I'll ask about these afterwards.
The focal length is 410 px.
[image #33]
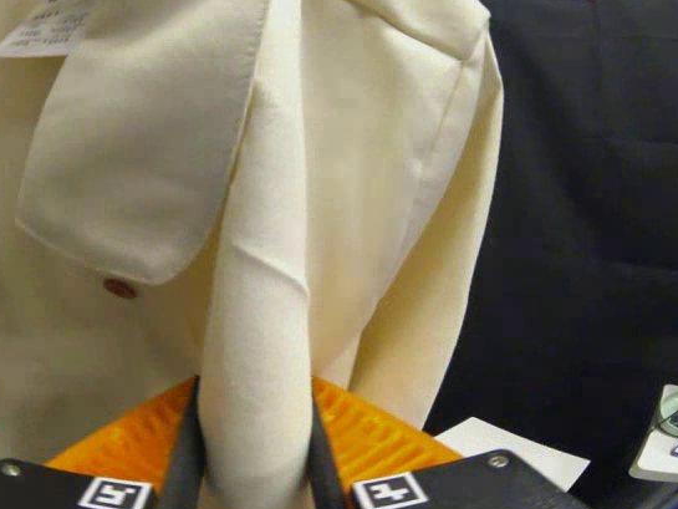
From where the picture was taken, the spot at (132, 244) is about 8.9 centimetres away.
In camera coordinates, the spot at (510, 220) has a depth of 127.7 centimetres.
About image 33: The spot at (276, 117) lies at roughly 9.2 centimetres from the camera.
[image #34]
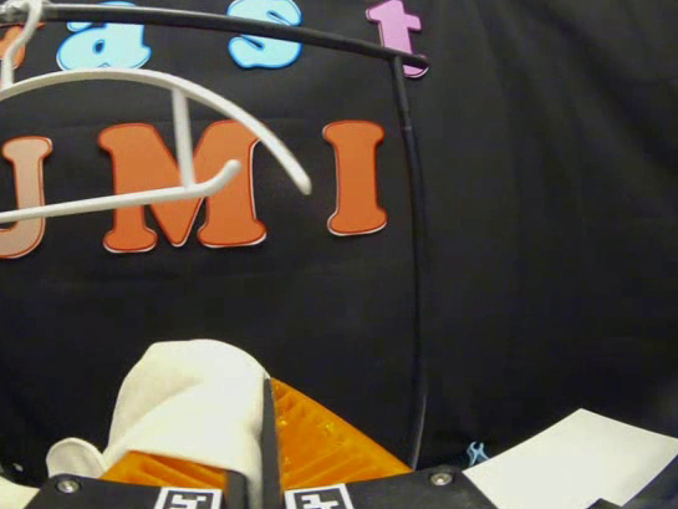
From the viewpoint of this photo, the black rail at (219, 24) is 29.2 centimetres away.
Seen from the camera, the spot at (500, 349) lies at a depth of 128.8 centimetres.
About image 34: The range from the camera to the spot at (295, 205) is 94.7 centimetres.
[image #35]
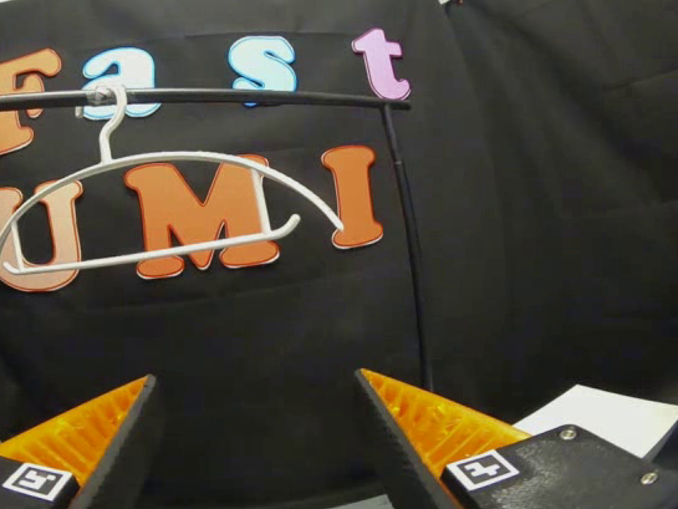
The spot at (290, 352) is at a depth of 108.3 centimetres.
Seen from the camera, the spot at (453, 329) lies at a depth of 132.6 centimetres.
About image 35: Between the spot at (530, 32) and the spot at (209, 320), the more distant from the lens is the spot at (530, 32).
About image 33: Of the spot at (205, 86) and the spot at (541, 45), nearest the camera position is the spot at (205, 86).
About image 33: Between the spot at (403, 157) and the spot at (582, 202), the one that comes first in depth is the spot at (403, 157).
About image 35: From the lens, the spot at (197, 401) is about 99.0 centimetres away.
